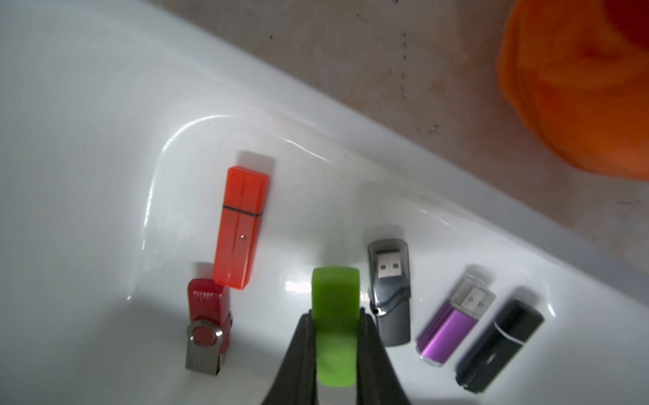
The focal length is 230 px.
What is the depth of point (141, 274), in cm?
12.2
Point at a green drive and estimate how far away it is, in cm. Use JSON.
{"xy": [335, 291], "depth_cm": 8.1}
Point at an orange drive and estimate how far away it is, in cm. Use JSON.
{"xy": [240, 227], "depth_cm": 10.5}
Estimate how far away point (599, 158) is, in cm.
7.0
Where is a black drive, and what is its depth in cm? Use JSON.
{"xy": [499, 340], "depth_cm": 12.3}
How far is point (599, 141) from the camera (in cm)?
6.6
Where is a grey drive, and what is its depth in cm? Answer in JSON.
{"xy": [390, 295], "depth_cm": 11.5}
